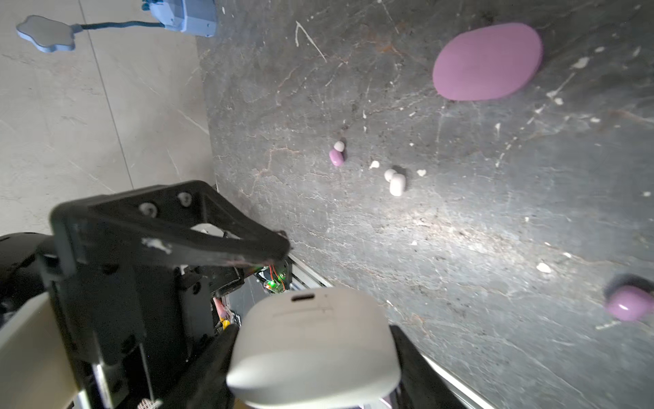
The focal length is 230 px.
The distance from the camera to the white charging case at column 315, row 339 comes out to 7.1 cm.
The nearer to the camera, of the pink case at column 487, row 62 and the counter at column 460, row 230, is the pink case.
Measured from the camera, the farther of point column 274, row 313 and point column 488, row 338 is point column 488, row 338.
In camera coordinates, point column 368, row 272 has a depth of 30.5 cm.
